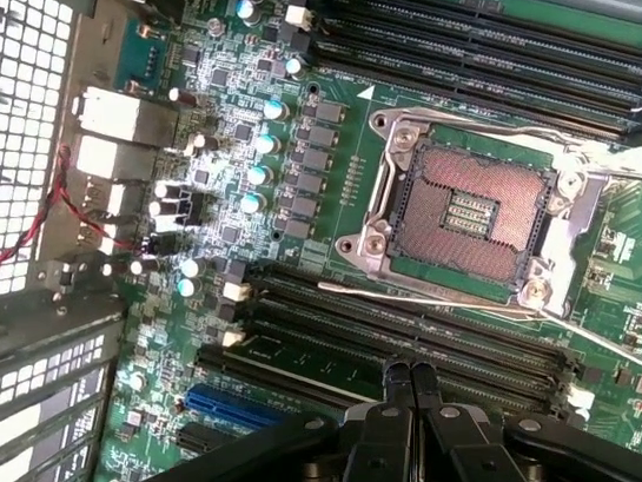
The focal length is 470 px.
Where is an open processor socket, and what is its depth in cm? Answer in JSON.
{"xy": [470, 206], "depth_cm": 19.6}
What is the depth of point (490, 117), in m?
0.192
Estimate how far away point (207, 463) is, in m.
0.084
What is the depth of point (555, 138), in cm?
18.8
